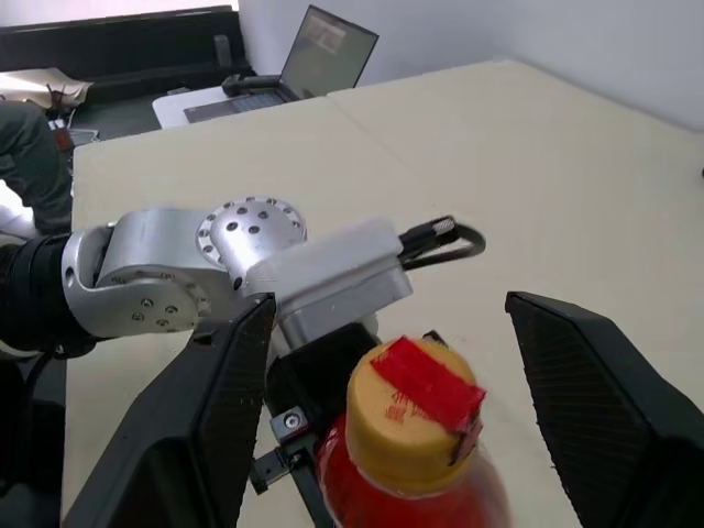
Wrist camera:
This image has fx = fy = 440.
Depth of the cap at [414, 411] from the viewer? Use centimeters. 9.0 centimeters
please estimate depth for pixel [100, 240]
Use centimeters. 21.0 centimeters
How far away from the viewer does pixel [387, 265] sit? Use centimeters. 13.2 centimeters
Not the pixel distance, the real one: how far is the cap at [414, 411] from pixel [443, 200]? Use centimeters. 41.8 centimeters
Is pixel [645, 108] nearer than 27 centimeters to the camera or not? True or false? false
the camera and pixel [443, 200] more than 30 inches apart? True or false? false
